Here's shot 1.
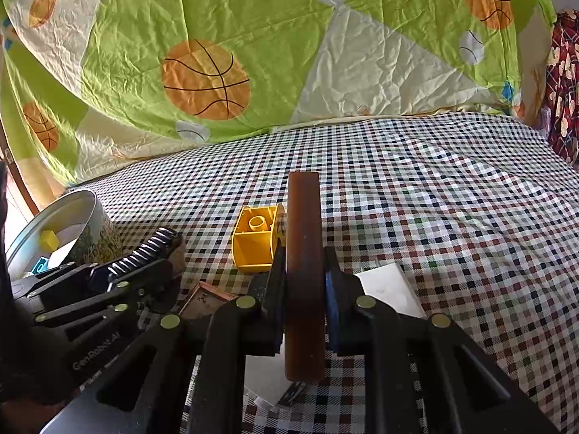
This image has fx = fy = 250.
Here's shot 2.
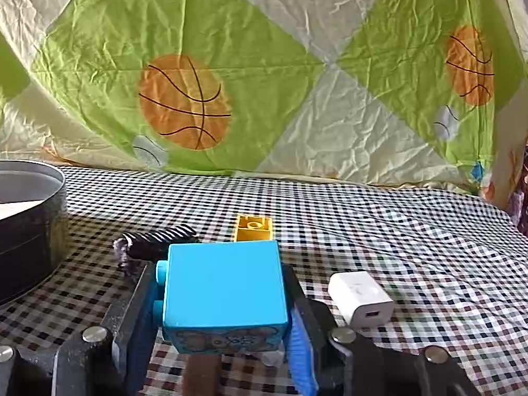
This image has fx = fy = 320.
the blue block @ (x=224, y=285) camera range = 99 mm
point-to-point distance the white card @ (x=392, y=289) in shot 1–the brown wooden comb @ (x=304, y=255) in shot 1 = 75 mm
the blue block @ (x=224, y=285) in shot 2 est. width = 38 mm
